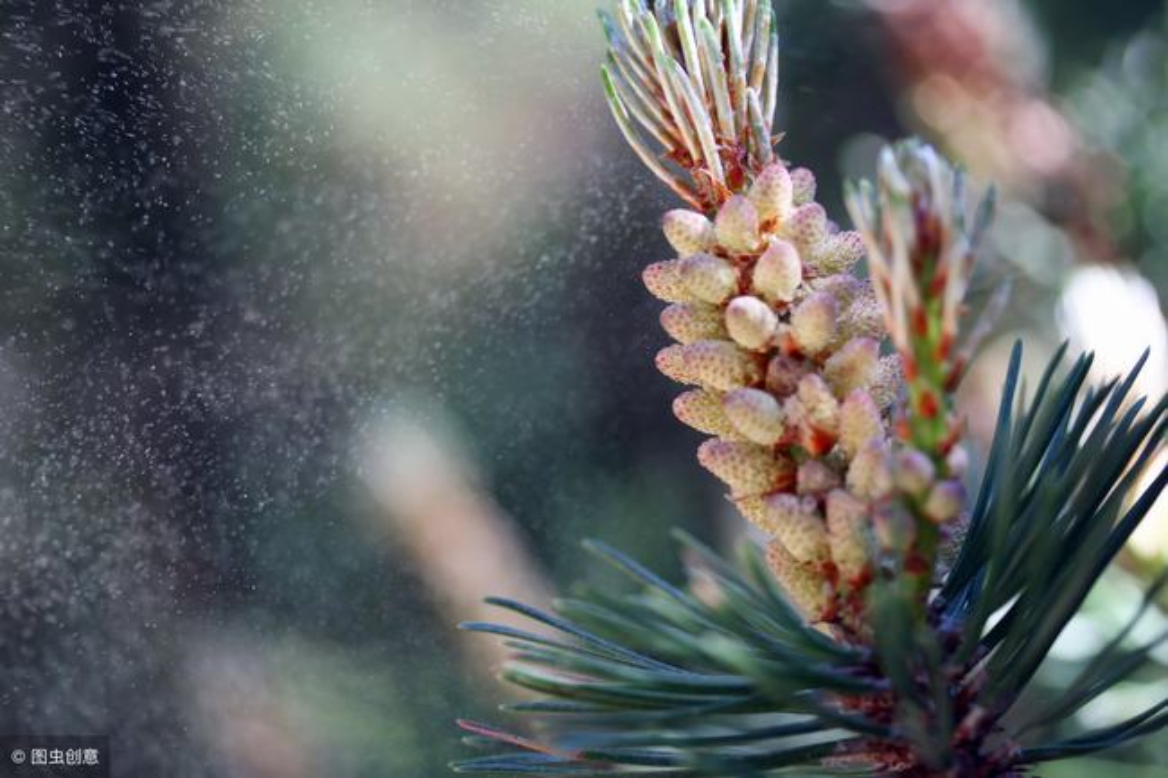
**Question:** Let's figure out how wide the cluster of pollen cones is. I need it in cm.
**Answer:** Measured across, the cluster of pollen cones comes to 2.0 cm.

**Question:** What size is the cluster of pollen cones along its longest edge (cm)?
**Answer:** The estimated length of the cluster of pollen cones is 4.0 cm.

